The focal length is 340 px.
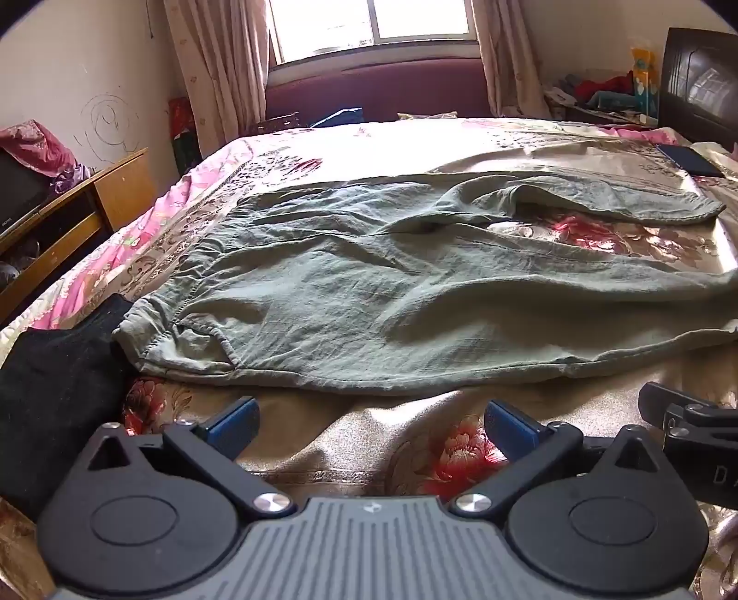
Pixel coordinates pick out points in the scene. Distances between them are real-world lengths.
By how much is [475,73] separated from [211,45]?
1.715 metres

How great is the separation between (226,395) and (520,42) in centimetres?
231.8

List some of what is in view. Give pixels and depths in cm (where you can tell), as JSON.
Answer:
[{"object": "wooden cabinet", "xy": [92, 203], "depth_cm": 90.7}, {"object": "floral bedspread", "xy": [351, 443], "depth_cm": 18.1}, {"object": "black garment", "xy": [56, 369]}]

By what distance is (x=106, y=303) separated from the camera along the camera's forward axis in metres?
0.295

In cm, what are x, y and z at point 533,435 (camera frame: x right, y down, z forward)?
(5.2, 3.7, 9.6)

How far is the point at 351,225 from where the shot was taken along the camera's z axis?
0.367 meters

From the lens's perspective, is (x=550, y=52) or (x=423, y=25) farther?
(x=423, y=25)

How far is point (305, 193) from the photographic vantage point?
0.495 metres

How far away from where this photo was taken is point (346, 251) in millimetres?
337

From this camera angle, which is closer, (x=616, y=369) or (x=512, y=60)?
(x=616, y=369)

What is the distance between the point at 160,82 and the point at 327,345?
259.8 centimetres

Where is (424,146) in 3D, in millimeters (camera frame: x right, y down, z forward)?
(124, -392, 702)

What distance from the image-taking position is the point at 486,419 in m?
0.137

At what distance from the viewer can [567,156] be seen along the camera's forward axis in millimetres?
565

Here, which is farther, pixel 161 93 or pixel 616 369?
pixel 161 93

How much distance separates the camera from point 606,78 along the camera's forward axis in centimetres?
129.0

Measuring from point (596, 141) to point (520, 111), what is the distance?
1316 mm

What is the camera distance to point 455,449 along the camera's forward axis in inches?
7.05
